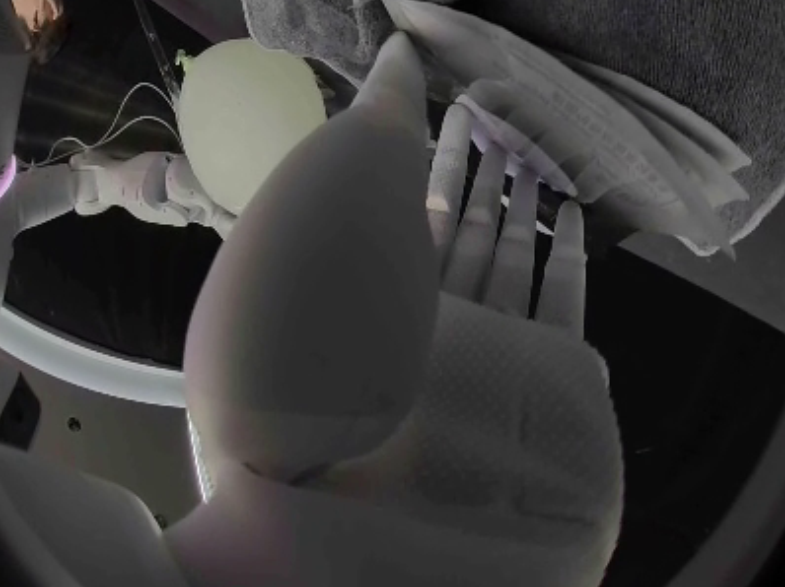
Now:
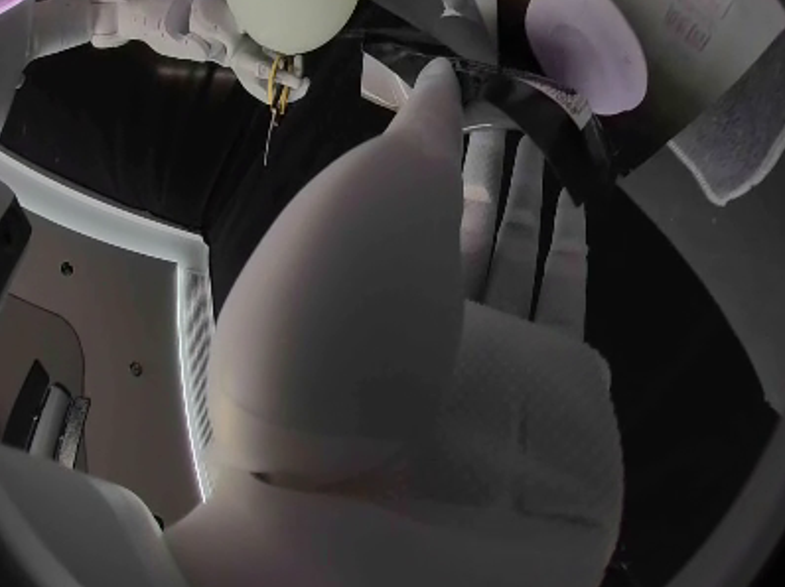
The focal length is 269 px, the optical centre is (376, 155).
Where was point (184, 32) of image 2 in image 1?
[162, 200]
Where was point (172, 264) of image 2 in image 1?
[182, 410]
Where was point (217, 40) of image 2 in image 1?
[195, 204]
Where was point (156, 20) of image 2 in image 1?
[134, 189]
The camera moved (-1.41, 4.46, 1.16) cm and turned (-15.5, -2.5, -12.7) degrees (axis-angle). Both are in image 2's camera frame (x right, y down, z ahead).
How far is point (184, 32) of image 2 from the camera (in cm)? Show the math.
Same point in image 1: (162, 200)
Lens distortion: too large to triangulate
Depth ~ 38.0 cm
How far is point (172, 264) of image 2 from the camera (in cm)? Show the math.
Same point in image 1: (182, 410)
Lens distortion: too large to triangulate
Depth ~ 116.2 cm
